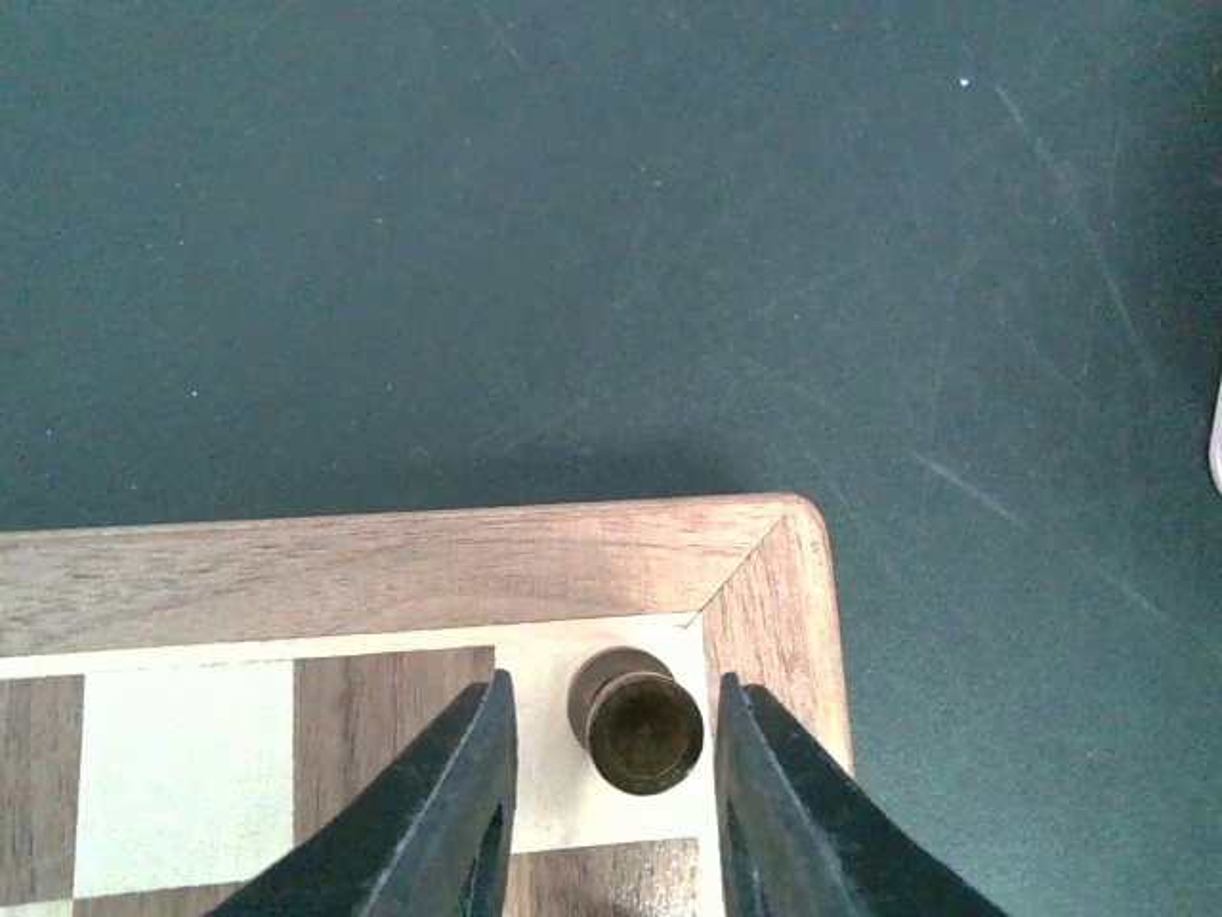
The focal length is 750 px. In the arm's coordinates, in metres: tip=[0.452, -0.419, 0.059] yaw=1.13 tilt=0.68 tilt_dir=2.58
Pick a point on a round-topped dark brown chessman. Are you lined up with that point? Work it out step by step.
Round-topped dark brown chessman: pixel (634, 717)
Where the gripper would land if it went straight down: (618, 722)
Error right in the picture ≈ 0.001 m
Error up in the picture ≈ 0.002 m
Picture right, in the arm's axes = (cos(yaw), sin(yaw)) = (cos(1.13), sin(1.13)) = (0.427, 0.904)
Picture up, in the arm's axes = (-sin(yaw), cos(yaw)) = (-0.904, 0.427)
Move = error right · picture right + error up · picture up = 0.001 · (0.427, 0.904) + 0.002 · (-0.904, 0.427) = (-0.001, 0.002) m
Goal = tip + move = (0.452, -0.419) + (-0.001, 0.002) = (0.451, -0.417) m
Length of the move = √((-0.001)² + 0.002²) = 0.002 m
Lined up (within 0.02 m)? 0.002 < 0.02, so yes
